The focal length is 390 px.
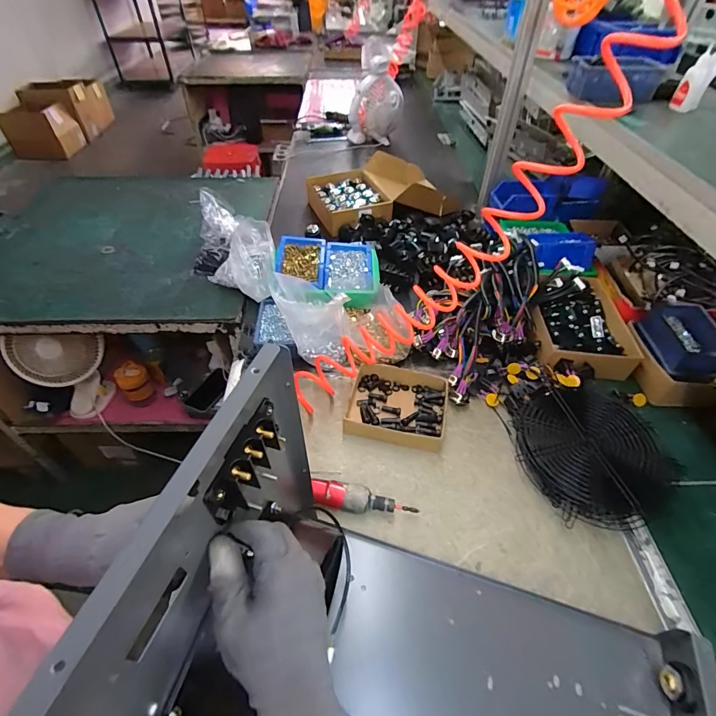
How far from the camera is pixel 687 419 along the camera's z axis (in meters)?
0.737

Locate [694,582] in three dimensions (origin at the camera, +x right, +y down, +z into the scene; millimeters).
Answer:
(466, 311, 545)

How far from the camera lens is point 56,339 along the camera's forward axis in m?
1.012

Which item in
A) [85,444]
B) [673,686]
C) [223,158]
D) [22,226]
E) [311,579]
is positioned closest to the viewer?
[311,579]

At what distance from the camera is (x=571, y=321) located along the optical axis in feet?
2.758

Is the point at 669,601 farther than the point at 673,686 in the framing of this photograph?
Yes

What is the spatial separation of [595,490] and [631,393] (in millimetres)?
309

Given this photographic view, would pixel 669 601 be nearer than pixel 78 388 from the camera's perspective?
Yes

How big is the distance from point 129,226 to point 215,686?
4.078 feet

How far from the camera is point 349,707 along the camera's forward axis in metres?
0.447

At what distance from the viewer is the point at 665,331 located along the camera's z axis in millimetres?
784

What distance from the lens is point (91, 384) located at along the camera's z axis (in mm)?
1219

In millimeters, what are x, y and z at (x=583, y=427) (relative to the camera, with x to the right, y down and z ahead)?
(371, 115, 649)

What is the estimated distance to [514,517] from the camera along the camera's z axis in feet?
1.986

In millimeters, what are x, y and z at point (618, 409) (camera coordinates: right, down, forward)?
(448, 88, 675)

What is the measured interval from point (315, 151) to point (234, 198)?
1.688 feet

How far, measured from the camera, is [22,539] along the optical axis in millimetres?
282

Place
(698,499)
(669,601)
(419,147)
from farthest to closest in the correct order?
1. (419,147)
2. (698,499)
3. (669,601)

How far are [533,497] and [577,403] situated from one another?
0.610 feet

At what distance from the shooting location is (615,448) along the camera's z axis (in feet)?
2.027

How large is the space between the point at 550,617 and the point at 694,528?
0.283 metres

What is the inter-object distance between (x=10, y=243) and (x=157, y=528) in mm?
1282

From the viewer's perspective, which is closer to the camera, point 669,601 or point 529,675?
point 529,675
